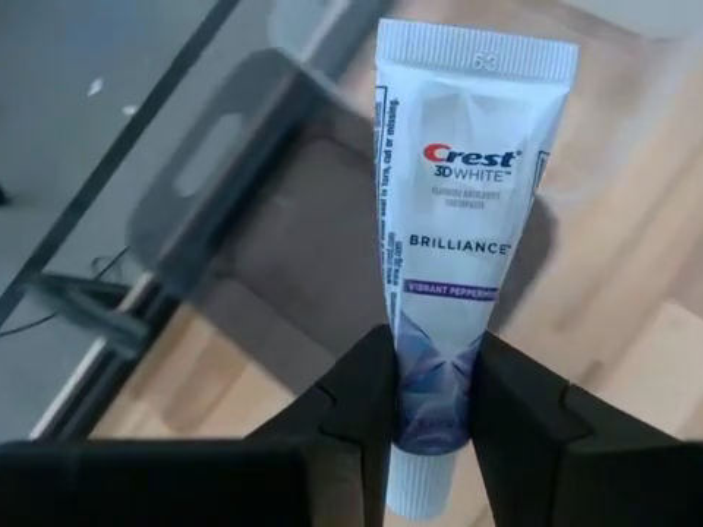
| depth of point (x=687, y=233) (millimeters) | 252 |
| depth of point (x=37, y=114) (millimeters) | 1620 |
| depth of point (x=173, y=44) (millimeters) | 1504 |
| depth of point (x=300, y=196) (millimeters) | 324 |
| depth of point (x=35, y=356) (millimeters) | 1440 |
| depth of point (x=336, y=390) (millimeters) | 73 |
